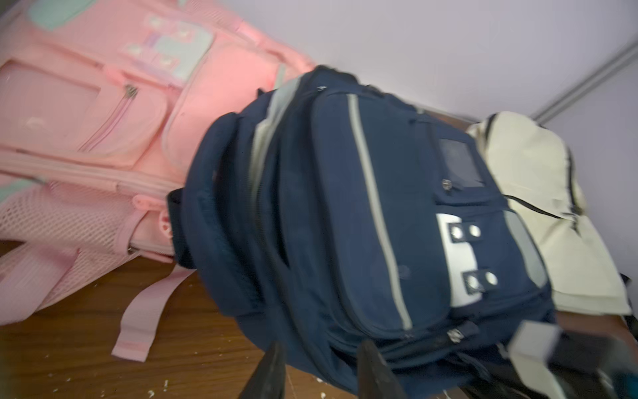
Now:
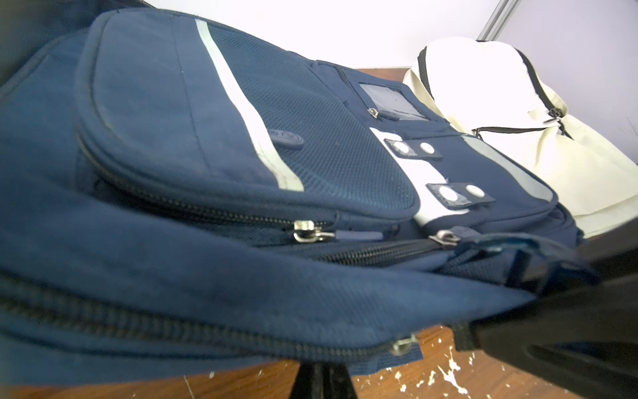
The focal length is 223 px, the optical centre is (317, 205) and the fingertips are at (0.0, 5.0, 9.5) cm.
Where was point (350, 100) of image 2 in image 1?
[432, 169]
